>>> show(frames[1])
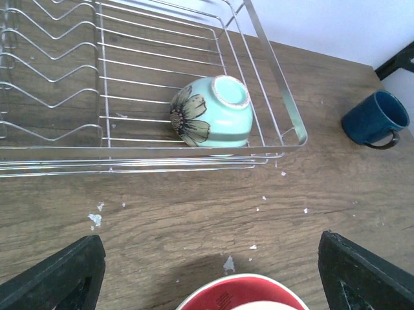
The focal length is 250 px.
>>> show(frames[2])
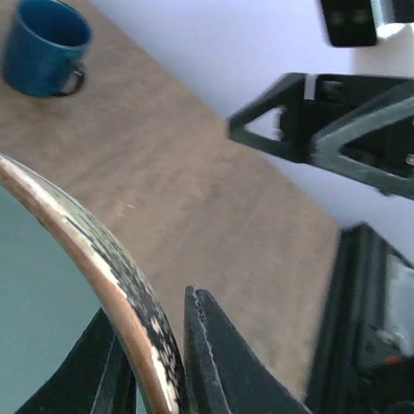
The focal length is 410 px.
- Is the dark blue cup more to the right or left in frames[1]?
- right
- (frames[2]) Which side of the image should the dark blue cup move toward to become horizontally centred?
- right
